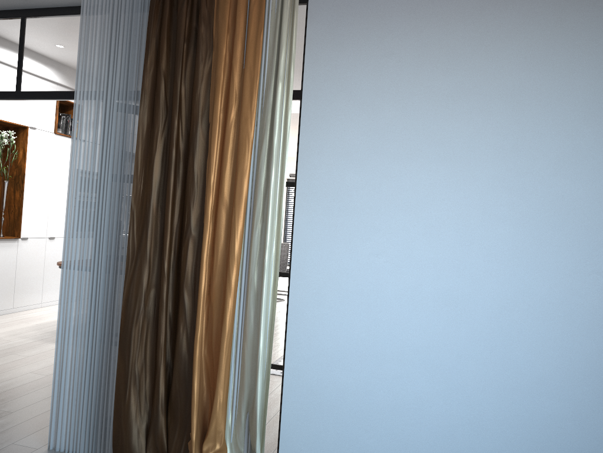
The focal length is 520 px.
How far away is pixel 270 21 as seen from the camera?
108 inches

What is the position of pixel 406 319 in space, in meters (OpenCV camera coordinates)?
(0.51, 0.53, 2.56)

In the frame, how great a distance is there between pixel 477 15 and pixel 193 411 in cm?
240

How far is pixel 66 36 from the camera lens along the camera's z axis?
3.41 m

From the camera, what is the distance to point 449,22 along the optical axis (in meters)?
2.55

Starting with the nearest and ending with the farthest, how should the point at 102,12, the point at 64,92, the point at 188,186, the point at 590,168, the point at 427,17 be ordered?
the point at 590,168 < the point at 427,17 < the point at 188,186 < the point at 102,12 < the point at 64,92

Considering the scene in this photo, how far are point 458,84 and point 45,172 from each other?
244 inches

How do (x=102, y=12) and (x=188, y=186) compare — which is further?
(x=102, y=12)

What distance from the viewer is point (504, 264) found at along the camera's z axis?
2451 mm

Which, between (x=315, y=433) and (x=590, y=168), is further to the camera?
(x=315, y=433)

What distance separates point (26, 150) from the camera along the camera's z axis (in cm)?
669

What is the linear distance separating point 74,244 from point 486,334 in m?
2.29

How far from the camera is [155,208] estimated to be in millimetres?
2781

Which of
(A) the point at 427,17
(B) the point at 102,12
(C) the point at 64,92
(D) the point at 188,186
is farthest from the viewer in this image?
(C) the point at 64,92

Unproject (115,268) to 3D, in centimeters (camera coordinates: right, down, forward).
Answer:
(-105, 31, 294)

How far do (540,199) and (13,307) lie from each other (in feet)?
21.4

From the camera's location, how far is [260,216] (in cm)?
269

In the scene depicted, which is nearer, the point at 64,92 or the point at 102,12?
the point at 102,12

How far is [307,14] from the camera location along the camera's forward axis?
297 cm

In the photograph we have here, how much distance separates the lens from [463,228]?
2.51 meters

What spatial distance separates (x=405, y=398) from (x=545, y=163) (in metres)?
1.30

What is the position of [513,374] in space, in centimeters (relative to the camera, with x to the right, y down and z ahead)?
(98, 75, 243)

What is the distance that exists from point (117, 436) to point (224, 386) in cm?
62
